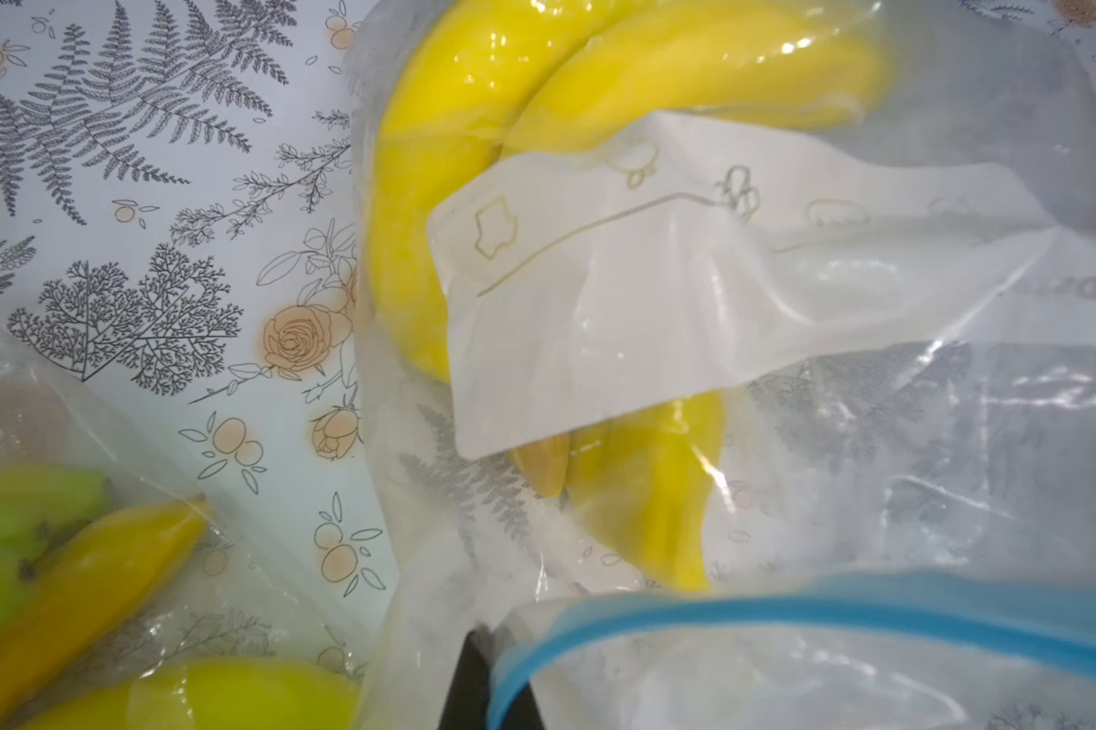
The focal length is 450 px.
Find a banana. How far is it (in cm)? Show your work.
Pixel: (121, 558)
Edges: (43, 569), (100, 638)
Size in the image = √((100 − 43)² + (638 − 569)²) = 89 px
Physical size ≈ 2.4 cm
Depth = focal length × physical size ÷ size in the image = 450 × 2.4 ÷ 89 = 12.1 cm
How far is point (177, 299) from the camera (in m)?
0.181
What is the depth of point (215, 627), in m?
0.154
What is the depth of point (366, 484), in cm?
16.9
